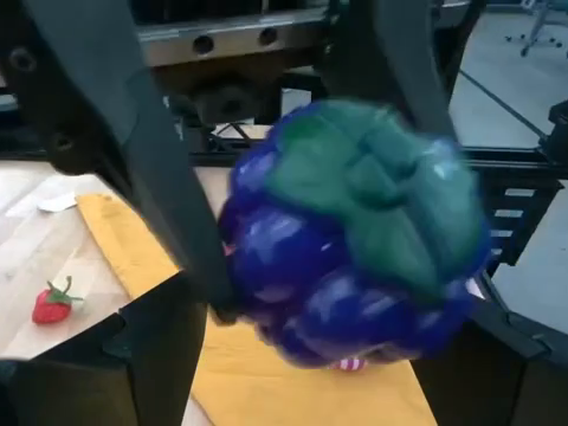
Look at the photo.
Input: How far does the camera sit from the small strawberry at pixel (53,303)? Use a full sentence.
Output: Looking through the camera, the small strawberry at pixel (53,303) is about 35.5 cm away.
Input: Less than 980 cm between the lens and point (550,44)?
Output: Yep.
Input: What is the depth value of point (381,356)? Use a full sentence.
Output: From the look of it, point (381,356) is 6.6 cm from the camera.
Input: Is point (243,96) located more distant from the camera compared to point (214,18)?
Output: Yep.
Input: Let me know whether point (84,131) is farther from the camera than 6.6 cm.
Output: Yep.
Input: What is the depth value of point (72,110)? Use a full sentence.
Output: From the look of it, point (72,110) is 9.4 cm from the camera.
